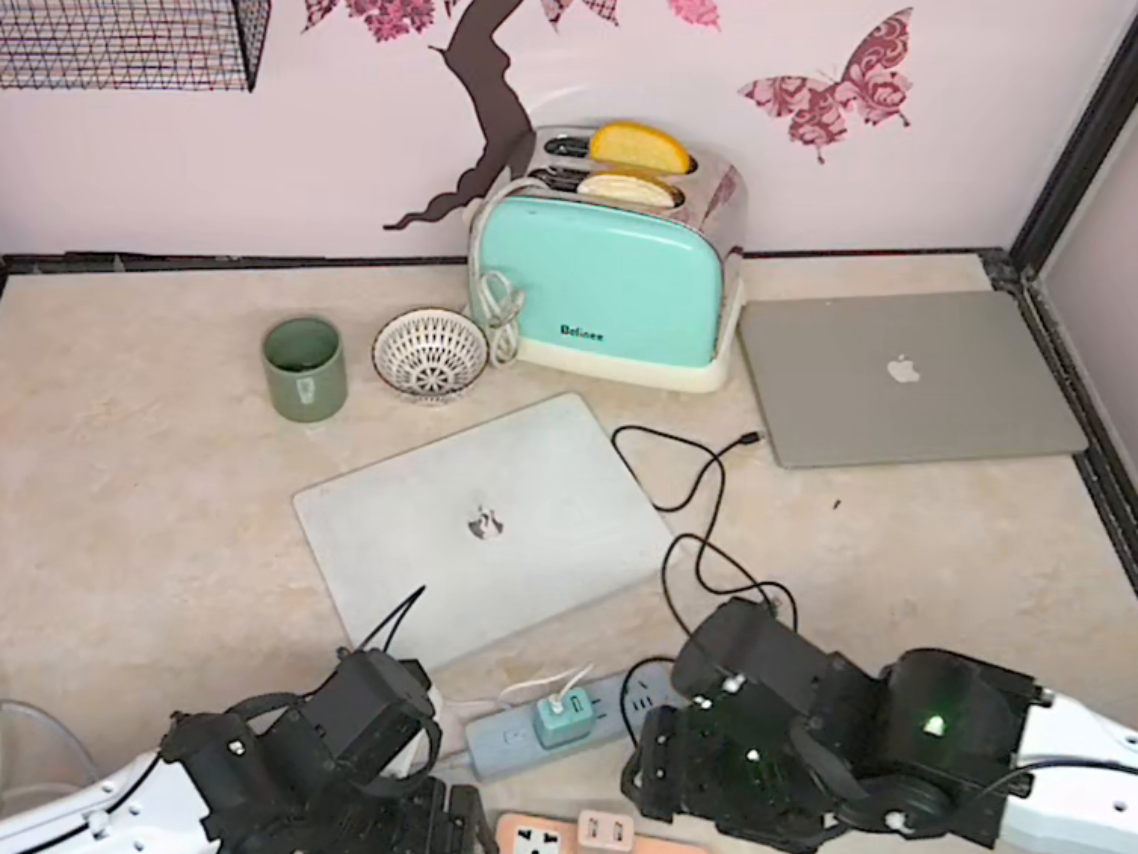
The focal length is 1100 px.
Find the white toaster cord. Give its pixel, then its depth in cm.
(500, 309), 104.5 cm
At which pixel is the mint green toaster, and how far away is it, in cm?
(621, 271), 102.2 cm
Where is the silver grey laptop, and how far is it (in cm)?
(838, 381), 111.5 cm
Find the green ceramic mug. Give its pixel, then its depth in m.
(306, 357), 1.077 m
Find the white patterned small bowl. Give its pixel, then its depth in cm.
(428, 354), 113.2 cm
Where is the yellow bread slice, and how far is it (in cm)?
(614, 145), 107.2 cm
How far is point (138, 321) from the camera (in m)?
1.196
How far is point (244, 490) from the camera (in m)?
1.052
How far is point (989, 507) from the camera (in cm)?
104.0
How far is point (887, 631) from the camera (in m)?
0.948
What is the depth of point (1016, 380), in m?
1.121
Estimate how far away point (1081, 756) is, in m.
0.497
